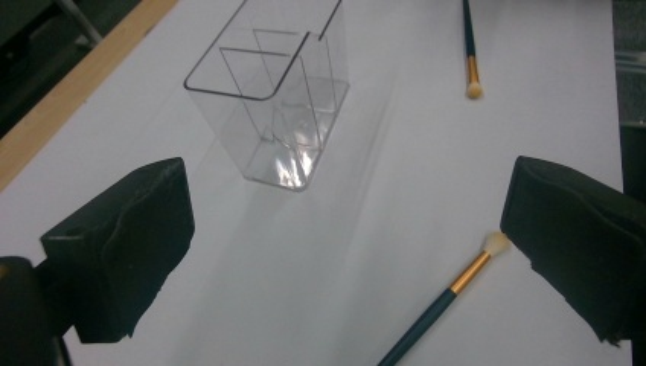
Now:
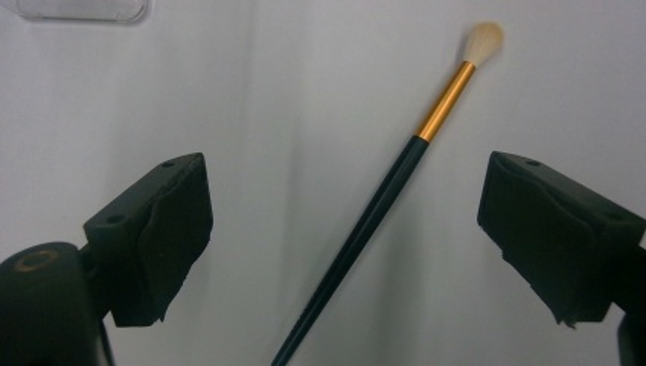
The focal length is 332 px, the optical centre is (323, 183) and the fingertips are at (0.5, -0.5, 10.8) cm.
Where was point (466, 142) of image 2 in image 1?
[484, 301]
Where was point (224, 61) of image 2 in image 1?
[341, 220]
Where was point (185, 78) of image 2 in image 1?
[316, 224]
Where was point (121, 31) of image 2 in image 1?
[289, 194]
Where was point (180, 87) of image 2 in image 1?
[312, 228]
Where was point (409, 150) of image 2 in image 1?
[442, 296]
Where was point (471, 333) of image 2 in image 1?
out of view
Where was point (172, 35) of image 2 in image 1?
[316, 201]
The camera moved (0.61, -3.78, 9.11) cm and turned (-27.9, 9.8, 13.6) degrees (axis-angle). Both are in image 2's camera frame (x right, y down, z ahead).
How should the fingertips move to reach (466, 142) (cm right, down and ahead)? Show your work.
In image 1: (484, 301)
Lens distortion: small
Without the rotation = (484, 301) rotated by (27.9, -9.8, -13.6) degrees = (418, 102)
Disparity in x = 418 - 466 = -48 px
Pixels from centre = 418 - 323 = 95 px
Depth = (focal length * move right - pixels from centre * move ahead) / disparity = (332 * 0.61 - 95 * 9.11) / (-48) = (202.52 - 865.45) / (-48) = -662.93 / (-48) = 13.8 cm
Right of the camera = (x - centre x) * depth / focal length = (466 - 323) * 13.8 / 332 = 5.9 cm
Down from the camera = (y - centre y) * depth / focal length = (142 - 183) * 13.8 / 332 = -1.7 cm
Offset = (right, down, depth) - fingertips = (5.9, -1.7, 13.8) - (0.5, -0.5, 10.8) = (5.4, -1.2, 3.0) cm
Is that point where the fingertips would close? no
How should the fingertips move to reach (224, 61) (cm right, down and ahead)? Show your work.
In image 1: (341, 220)
Lens distortion: small
Without the rotation = (341, 220) rotated by (27.9, -9.8, -13.6) degrees = (271, 54)
Disparity in x = 271 - 224 = 47 px
Pixels from centre = 271 - 323 = -52 px
Depth = (focal length * move right - pixels from centre * move ahead) / disparity = (332 * 0.61 - (-52) * 9.11) / 47 = (202.52 - (-473.72)) / 47 = 676.24 / 47 = 14.4 cm
Right of the camera = (x - centre x) * depth / focal length = (224 - 323) * 14.4 / 332 = -4.3 cm
Down from the camera = (y - centre y) * depth / focal length = (61 - 183) * 14.4 / 332 = -5.3 cm
Offset = (right, down, depth) - fingertips = (-4.3, -5.3, 14.4) - (0.5, -0.5, 10.8) = (-4.8, -4.8, 3.6) cm
Is that point where the fingertips would close? no
